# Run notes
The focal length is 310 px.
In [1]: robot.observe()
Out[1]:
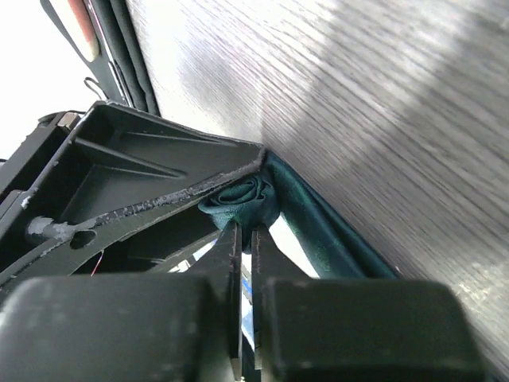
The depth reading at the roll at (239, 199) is 13.8 centimeters.
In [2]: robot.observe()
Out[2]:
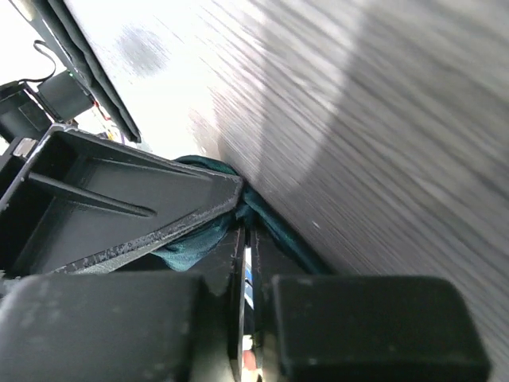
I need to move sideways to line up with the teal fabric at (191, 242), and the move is 2.5 centimeters to the left.
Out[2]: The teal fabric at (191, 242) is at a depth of 13.5 centimeters.
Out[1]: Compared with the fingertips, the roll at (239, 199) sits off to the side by 0.4 centimeters to the left.
